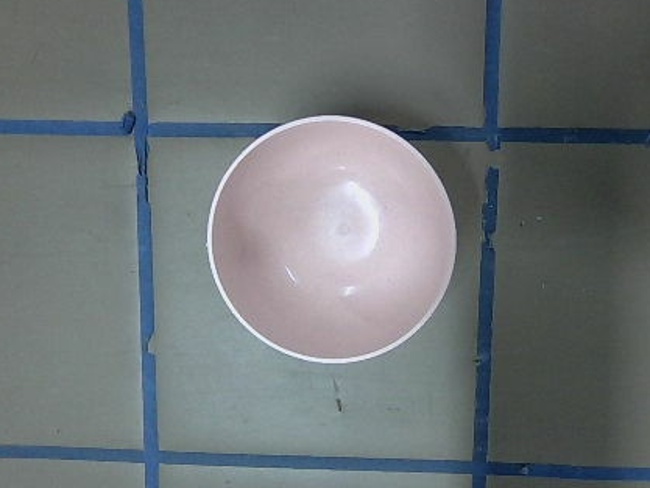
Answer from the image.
1. the depth at pixel (552, 484)? In m, please.
0.50 metres
2. Could you check if pixel (10, 393) is closer to the camera than 1.2 metres? Write 1 for yes and 0 for no.
1
3. Report the depth value at pixel (532, 272). In m, please.
0.49 metres
4. What distance is pixel (125, 456) from the camera at? In m, please.
0.54 metres
5. Tell me how far into the scene pixel (423, 427) sits, measured from the camera. In m, please.
0.51 metres
